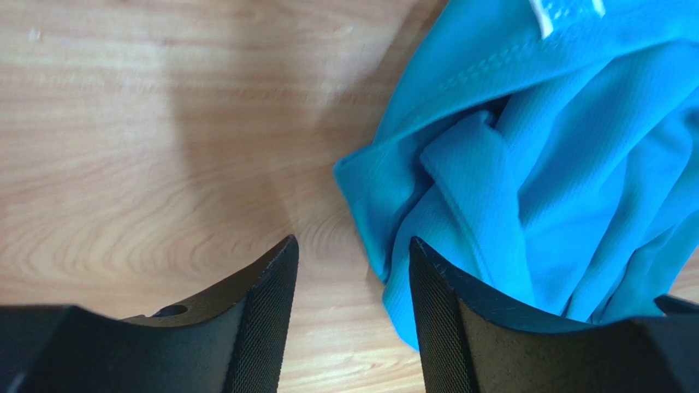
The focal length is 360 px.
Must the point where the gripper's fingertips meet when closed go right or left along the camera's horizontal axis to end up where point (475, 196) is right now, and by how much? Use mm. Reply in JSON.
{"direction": "right", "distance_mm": 44}

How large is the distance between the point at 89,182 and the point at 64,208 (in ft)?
0.044

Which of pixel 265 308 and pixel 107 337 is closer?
pixel 107 337

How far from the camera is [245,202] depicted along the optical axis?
139 mm

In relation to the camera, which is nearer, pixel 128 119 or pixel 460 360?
pixel 460 360

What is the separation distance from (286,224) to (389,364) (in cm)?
11.6

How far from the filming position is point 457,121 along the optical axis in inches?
5.31

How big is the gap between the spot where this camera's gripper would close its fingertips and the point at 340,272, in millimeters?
25

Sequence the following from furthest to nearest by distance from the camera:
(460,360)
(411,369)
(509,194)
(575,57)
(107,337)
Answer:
1. (411,369)
2. (509,194)
3. (575,57)
4. (460,360)
5. (107,337)

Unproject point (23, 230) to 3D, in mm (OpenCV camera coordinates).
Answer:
(-113, 10, 120)

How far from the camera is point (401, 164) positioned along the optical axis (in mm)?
139

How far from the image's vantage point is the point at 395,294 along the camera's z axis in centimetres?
15.8

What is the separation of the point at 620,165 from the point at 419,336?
0.371ft

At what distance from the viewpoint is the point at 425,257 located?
117 mm

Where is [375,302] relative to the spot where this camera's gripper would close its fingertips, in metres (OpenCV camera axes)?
(0.012, 0.034, 0.034)

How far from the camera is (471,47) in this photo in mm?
111

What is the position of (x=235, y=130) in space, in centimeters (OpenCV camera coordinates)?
(-4.2, -2.5, 12.6)

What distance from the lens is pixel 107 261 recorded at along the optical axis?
0.133 metres

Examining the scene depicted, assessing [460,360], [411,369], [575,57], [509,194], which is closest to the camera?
[460,360]

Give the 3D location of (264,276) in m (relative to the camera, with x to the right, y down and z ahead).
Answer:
(-0.025, 0.021, 0.098)

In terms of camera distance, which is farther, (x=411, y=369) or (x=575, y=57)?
(x=411, y=369)

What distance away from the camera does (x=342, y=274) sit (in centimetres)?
16.9

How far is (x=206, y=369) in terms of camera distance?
2.25 inches

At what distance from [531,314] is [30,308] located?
79mm

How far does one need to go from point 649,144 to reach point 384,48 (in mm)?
125

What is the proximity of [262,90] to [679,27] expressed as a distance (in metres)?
0.142

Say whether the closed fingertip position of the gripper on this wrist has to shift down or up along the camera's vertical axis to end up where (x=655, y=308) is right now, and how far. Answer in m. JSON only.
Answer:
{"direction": "down", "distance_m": 0.055}
